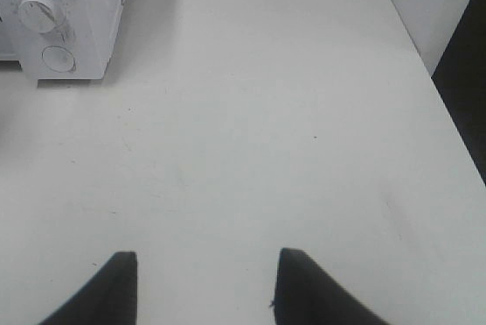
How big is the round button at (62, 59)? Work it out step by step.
Physical size ≈ 3.6 cm
Edges: (43, 59), (74, 59)
Size in pixels = 74 - 43 = 31 px
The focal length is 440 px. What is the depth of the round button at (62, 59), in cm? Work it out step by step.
Distance from the camera = focal length * physical size / size in pixels = 440 * 3.6 / 31 = 51.1 cm
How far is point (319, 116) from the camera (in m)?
0.51
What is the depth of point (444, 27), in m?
0.57
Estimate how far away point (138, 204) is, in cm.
43.1
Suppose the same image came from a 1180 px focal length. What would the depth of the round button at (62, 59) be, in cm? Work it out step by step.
Distance from the camera = focal length * physical size / size in pixels = 1180 * 3.6 / 31 = 137.0 cm
